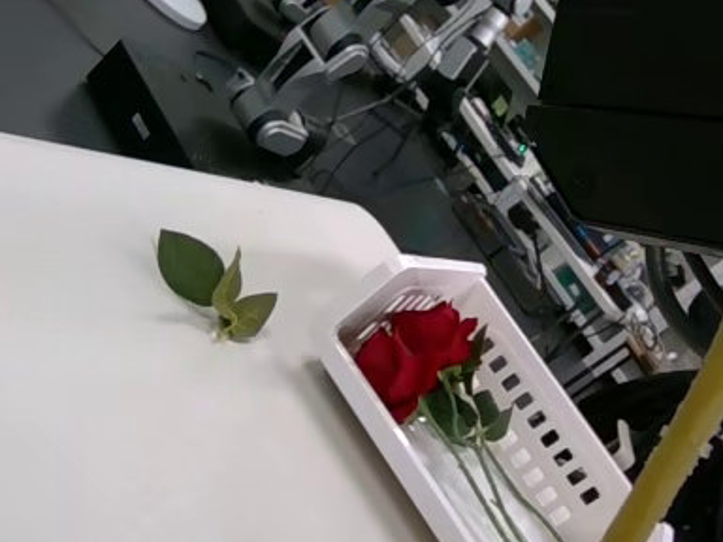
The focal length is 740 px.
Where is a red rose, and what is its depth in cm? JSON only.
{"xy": [443, 335], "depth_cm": 66.4}
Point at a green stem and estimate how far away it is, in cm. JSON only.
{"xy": [424, 411], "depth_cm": 67.5}
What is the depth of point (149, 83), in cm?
215.7
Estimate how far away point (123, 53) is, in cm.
218.3
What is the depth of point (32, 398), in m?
0.384
